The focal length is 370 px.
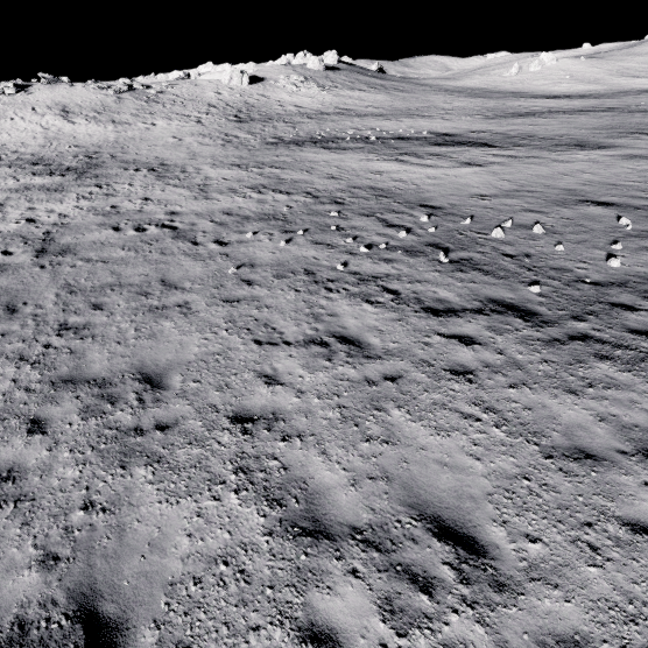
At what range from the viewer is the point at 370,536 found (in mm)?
4790

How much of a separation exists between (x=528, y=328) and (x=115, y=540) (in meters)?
8.32

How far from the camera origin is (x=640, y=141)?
2467cm

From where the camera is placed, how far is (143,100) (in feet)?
145

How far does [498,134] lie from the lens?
97.1ft

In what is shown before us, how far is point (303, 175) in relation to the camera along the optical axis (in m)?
20.7

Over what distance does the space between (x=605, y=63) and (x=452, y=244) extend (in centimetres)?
9860

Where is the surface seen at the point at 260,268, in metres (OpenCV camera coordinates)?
(-1.94, -1.71, 11.22)

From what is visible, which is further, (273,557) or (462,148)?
(462,148)

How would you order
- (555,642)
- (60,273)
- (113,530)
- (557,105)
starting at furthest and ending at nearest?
(557,105)
(60,273)
(113,530)
(555,642)

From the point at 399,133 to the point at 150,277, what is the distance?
28930mm

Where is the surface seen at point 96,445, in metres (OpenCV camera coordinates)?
(-3.72, 1.97, 6.07)

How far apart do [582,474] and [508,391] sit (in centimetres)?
166

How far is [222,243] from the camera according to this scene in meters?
13.0

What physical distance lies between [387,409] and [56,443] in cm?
554

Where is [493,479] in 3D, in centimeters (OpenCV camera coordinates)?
(235, 215, 536)

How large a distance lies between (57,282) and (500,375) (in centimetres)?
1222

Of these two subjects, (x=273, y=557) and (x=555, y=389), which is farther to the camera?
(x=555, y=389)

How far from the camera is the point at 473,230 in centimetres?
1310

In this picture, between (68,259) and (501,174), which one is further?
(501,174)

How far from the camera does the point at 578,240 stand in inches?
472

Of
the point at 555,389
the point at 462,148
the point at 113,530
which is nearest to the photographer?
the point at 113,530

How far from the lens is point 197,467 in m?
5.67
